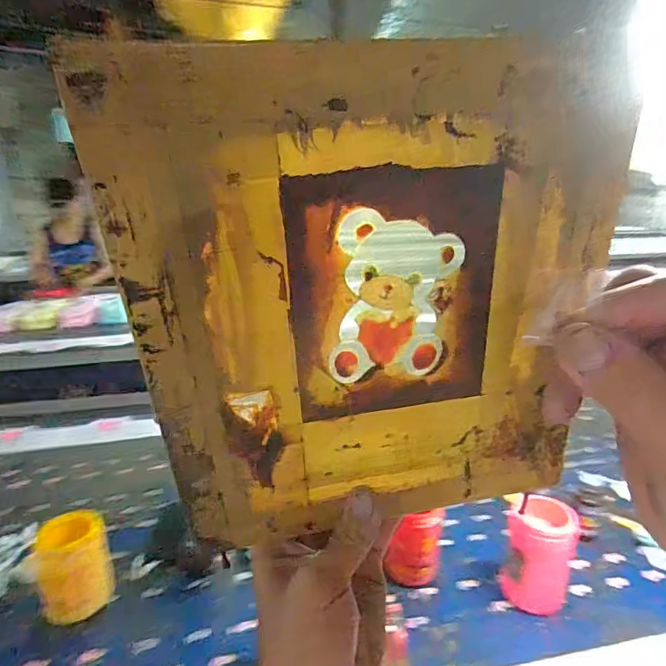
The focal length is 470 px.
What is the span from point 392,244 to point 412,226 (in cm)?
1.2

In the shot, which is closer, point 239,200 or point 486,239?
point 239,200

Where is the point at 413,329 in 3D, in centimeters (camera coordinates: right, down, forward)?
(4.1, -0.2, 24.0)

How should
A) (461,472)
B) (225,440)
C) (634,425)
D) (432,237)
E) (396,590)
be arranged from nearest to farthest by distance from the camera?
(634,425)
(432,237)
(225,440)
(461,472)
(396,590)

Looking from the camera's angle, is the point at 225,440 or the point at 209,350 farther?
the point at 225,440

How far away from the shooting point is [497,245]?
22.8cm

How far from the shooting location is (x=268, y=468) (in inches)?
10.31

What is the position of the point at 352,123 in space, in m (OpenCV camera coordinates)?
(0.008, -0.083, 0.188)

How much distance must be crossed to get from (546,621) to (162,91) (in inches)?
36.42

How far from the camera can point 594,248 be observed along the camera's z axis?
0.240 metres

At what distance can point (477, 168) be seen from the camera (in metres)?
0.208

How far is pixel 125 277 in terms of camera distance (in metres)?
0.194

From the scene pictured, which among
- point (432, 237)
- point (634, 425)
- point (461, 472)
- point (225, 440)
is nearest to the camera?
point (634, 425)

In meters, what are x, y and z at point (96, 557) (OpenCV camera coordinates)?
(-0.401, 0.380, 0.803)

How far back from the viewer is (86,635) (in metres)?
0.767

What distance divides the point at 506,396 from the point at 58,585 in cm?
83.9

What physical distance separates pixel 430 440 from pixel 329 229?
5.64 inches

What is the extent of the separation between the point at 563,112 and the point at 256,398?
0.191 m

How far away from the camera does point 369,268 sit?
0.218 metres

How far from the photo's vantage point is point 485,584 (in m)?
0.816

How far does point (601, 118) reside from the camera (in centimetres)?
20.9

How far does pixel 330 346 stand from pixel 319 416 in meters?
0.043

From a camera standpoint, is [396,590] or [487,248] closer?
[487,248]
